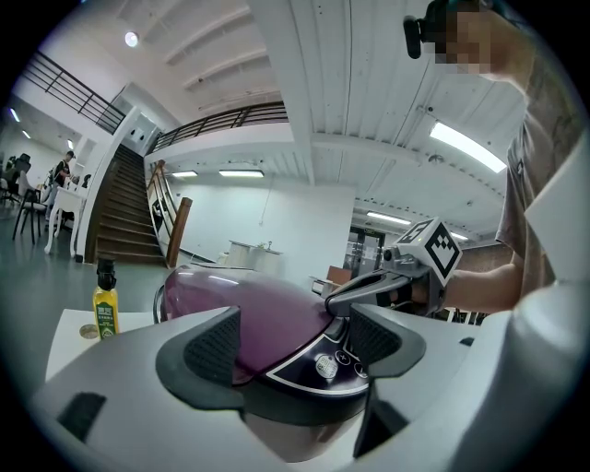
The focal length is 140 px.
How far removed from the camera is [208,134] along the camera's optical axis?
89.42 inches

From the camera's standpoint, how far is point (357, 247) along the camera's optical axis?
17.276 ft

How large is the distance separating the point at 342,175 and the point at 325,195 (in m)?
0.56

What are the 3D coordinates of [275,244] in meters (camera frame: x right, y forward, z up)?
(-0.419, 3.034, -0.140)

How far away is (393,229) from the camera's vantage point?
4516 mm

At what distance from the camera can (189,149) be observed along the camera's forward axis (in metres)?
2.35

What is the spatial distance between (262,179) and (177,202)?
3.21 metres

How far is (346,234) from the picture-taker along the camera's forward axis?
281.0 centimetres

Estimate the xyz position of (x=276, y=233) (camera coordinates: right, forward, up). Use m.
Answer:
(-0.402, 3.062, 0.104)

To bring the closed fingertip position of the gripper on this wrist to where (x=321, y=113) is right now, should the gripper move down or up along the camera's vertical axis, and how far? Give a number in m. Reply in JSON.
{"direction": "up", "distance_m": 1.674}

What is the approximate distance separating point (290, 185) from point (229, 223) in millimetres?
1798

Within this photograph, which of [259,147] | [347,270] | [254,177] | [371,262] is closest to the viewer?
[259,147]

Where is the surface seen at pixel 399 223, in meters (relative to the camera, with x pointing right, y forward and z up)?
(3.443, 3.918, 0.487)

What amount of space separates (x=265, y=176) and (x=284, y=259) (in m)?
2.11

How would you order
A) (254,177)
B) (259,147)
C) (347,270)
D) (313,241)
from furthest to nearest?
1. (254,177)
2. (313,241)
3. (347,270)
4. (259,147)

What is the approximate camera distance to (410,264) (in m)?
0.14

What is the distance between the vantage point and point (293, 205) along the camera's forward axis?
3.08m

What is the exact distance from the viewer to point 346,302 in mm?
159

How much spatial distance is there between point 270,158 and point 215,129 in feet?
5.23

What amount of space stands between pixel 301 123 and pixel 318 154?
0.90 m

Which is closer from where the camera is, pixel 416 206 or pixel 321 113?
pixel 321 113

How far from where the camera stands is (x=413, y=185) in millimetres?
2187

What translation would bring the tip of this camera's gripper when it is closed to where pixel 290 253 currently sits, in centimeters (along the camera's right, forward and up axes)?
(-8.1, 283.8, -26.0)

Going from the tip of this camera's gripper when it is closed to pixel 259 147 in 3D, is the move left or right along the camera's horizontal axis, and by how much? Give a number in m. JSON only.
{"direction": "left", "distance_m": 0.587}

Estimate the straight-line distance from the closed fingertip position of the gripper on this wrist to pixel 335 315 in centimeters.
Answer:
9.3

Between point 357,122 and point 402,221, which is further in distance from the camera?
point 402,221

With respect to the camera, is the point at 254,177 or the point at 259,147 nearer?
the point at 259,147
